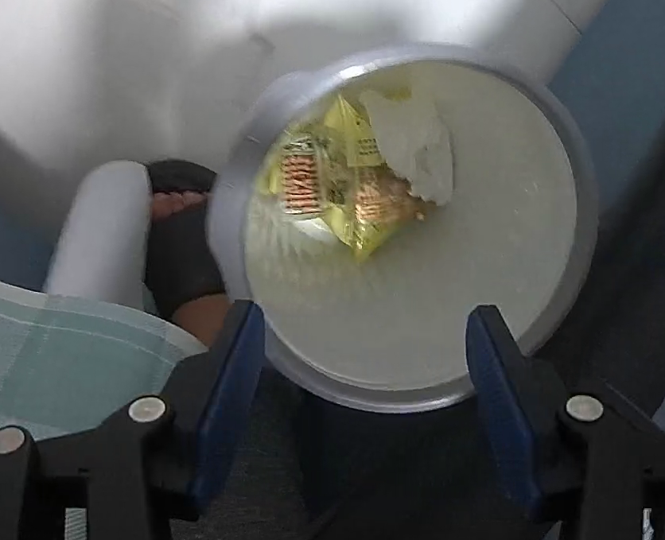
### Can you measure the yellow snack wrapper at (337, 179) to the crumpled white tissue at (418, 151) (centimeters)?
I get 7.0 centimeters.

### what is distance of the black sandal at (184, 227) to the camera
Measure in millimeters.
The depth is 370 millimeters.

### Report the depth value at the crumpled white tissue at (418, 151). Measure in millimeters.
That's 381 millimeters.

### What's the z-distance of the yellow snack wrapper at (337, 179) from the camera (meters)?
It's 0.396 meters away.

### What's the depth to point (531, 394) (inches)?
Depth: 3.4 inches.

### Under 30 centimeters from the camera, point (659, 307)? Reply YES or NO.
YES

